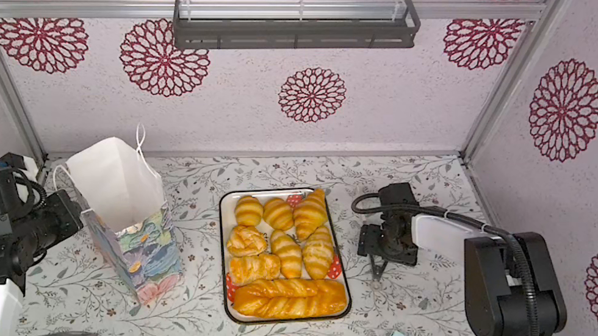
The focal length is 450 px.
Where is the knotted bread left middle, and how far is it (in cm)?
(242, 240), 101.3 cm
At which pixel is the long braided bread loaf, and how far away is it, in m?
(264, 298), 0.926 m
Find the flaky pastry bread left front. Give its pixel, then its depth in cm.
(245, 268), 96.8 cm
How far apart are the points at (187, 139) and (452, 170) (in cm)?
72.1
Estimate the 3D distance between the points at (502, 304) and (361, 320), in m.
0.418
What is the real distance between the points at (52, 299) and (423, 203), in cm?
90.4
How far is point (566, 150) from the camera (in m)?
0.938
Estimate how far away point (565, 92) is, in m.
0.933
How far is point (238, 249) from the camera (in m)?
0.999
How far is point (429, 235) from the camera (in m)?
0.719
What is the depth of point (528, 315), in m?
0.489
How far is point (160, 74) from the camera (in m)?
1.094
